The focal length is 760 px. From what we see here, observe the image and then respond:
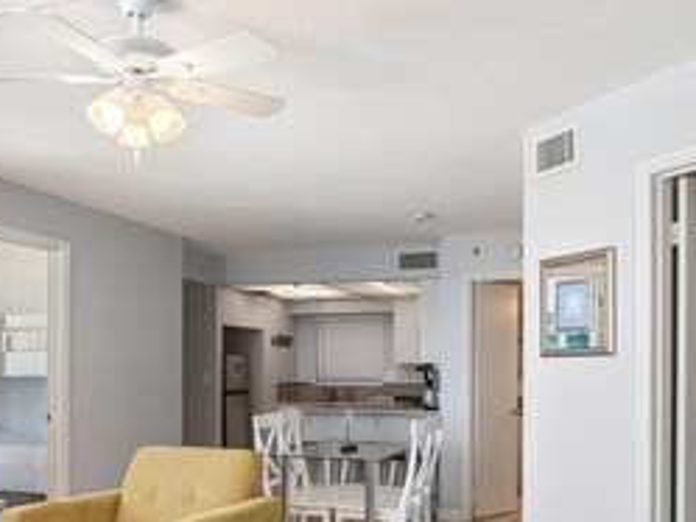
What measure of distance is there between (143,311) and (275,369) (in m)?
3.73

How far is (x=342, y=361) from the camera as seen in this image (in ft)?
34.3

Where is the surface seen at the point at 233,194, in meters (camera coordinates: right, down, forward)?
(-0.83, -0.44, 5.52)

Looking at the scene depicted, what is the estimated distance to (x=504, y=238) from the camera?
6.89 m

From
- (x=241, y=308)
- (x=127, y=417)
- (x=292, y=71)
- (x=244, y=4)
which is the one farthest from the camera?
(x=241, y=308)

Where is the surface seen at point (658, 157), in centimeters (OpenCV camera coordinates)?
(126, -39, 330)

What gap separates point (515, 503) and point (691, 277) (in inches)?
179

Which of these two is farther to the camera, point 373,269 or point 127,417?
point 373,269

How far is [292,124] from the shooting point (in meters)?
4.02

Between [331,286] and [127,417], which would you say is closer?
[127,417]

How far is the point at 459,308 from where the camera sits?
22.8 ft

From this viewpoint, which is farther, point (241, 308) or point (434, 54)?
point (241, 308)

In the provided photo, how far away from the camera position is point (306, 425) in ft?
25.2

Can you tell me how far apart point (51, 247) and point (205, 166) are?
1.58 meters

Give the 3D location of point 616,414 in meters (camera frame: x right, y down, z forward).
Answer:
(1.16, 0.68, 3.30)

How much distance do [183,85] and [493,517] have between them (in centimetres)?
532

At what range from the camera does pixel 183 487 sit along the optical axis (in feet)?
11.9

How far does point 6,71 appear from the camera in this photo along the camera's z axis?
3.30 metres

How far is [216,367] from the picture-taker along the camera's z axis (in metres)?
8.23

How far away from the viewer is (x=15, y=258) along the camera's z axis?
25.1 feet

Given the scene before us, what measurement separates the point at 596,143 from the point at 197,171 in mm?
2431

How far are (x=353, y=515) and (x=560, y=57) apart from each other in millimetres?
2963

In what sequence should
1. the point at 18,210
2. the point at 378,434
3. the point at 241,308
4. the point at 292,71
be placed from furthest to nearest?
the point at 241,308 > the point at 378,434 > the point at 18,210 > the point at 292,71
